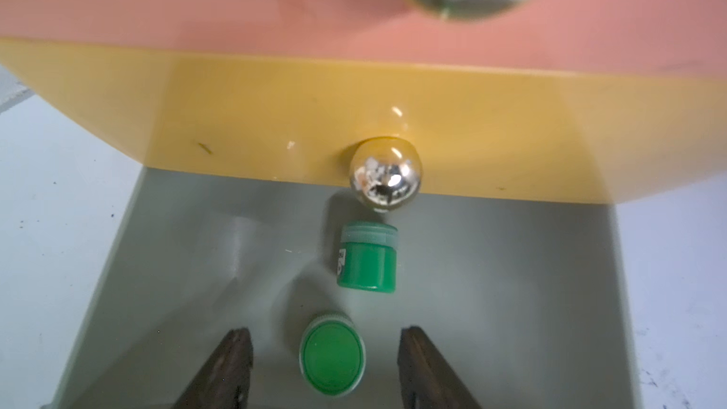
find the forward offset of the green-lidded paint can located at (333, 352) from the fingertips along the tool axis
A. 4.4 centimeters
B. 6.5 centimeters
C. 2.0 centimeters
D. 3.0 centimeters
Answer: A
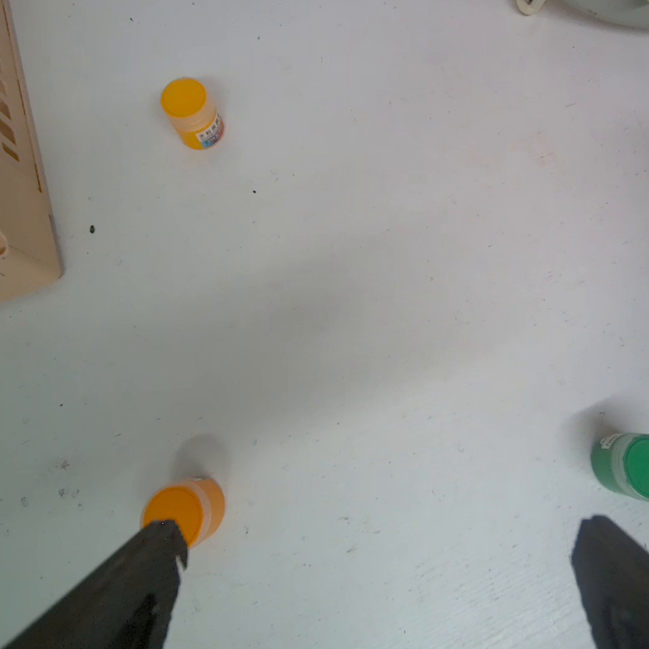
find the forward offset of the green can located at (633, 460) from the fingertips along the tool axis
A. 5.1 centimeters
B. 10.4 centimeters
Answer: B
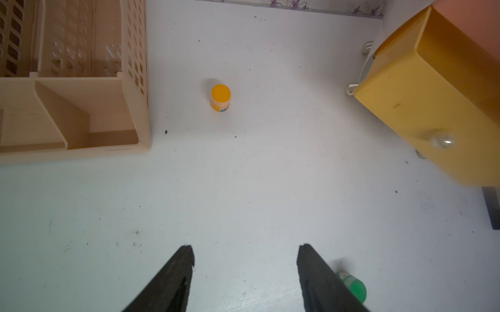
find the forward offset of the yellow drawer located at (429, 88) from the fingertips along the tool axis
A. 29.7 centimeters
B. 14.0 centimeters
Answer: B
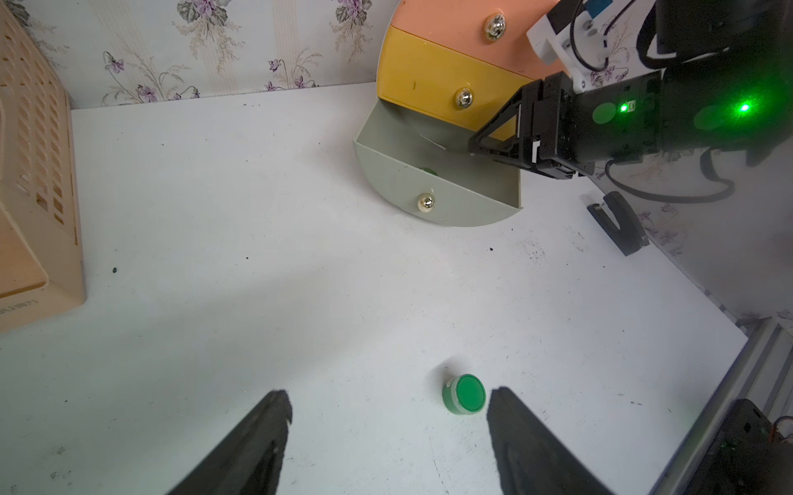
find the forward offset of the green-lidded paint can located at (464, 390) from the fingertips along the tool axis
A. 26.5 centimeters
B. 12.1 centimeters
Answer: B
